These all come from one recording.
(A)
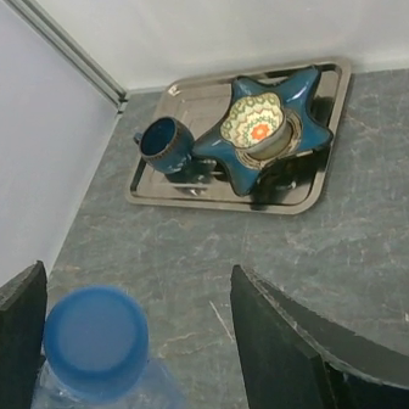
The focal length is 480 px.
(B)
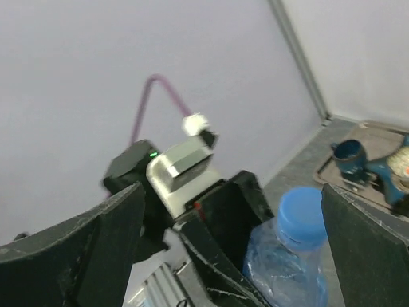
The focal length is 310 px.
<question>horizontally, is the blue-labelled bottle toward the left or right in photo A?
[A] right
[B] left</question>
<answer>B</answer>
